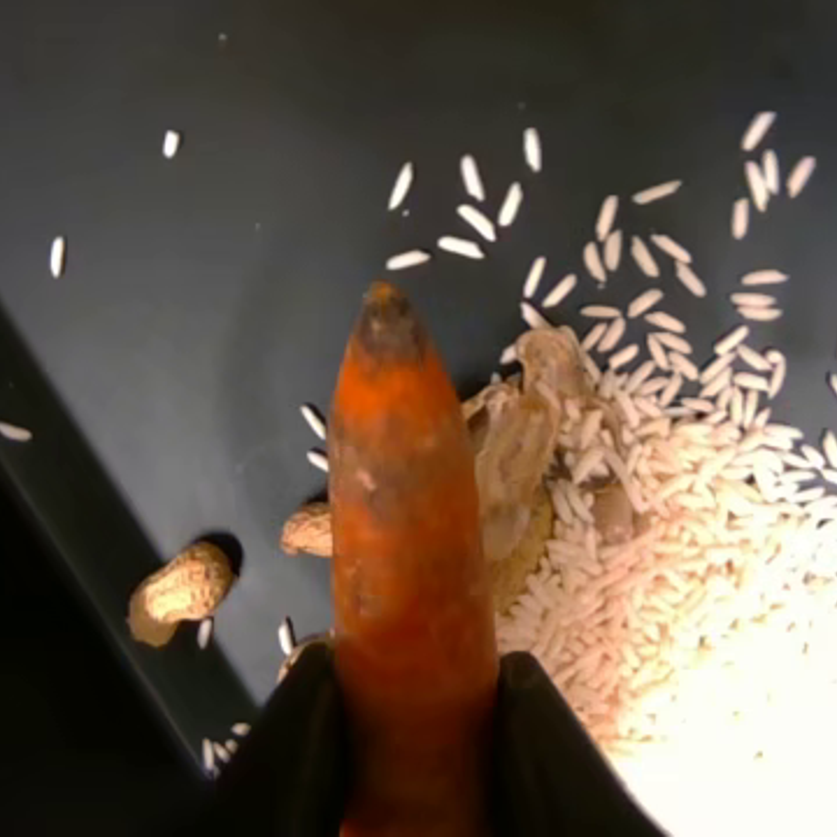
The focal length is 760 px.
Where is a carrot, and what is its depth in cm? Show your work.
Location: (415, 628)
Endpoints: (332, 561), (481, 557)
Apparent size = √((481 − 332)² + (561 − 557)²) = 149 px
Physical size ≈ 1.6 cm
Depth = focal length × physical size / apparent size = 760 × 1.6 / 149 = 8.2 cm
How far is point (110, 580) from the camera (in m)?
0.146
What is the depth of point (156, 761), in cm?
14.9
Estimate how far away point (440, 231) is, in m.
0.123
